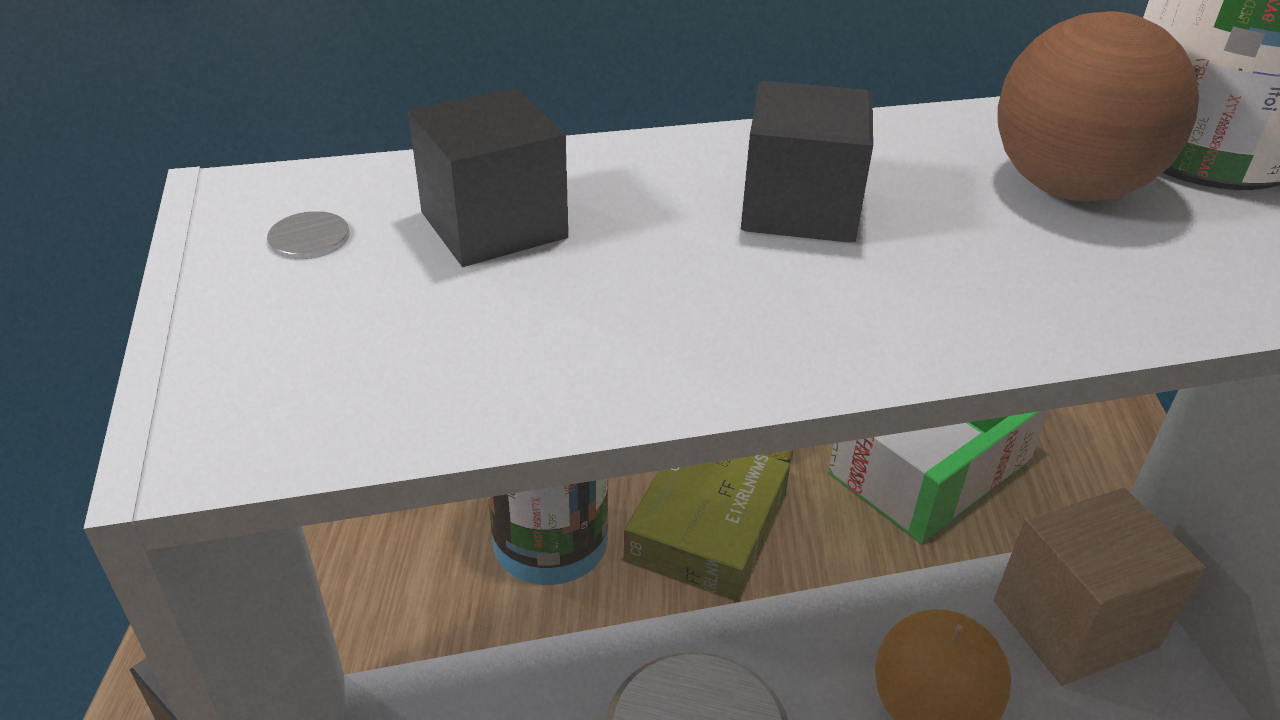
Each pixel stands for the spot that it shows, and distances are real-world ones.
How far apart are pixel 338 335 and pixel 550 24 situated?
2.756 m

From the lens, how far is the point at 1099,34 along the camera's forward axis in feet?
0.968

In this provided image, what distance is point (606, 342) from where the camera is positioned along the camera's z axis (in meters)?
0.268

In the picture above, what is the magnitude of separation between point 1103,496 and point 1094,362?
0.980ft

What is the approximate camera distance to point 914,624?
48.5cm

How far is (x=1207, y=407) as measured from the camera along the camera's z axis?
0.510 meters

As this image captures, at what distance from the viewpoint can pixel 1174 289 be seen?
29.2 centimetres

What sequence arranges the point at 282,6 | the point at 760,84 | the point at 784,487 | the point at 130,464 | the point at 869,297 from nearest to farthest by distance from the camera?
the point at 130,464 → the point at 869,297 → the point at 760,84 → the point at 784,487 → the point at 282,6

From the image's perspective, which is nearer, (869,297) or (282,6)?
(869,297)

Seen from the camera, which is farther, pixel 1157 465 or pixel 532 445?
pixel 1157 465

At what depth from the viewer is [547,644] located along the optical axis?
0.533 meters

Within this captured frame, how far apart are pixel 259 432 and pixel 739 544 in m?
0.365

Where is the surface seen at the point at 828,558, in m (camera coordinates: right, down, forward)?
(0.109, 0.115, 0.594)

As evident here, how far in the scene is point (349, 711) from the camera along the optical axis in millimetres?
501

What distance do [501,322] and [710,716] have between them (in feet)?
0.872

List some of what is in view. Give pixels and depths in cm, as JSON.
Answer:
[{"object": "cube", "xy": [808, 161], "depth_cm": 29.2}, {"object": "ball", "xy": [1098, 106], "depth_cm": 29.1}]

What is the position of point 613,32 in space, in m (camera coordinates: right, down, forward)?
(-0.073, -0.903, 2.822)

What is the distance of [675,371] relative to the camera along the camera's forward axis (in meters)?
0.260
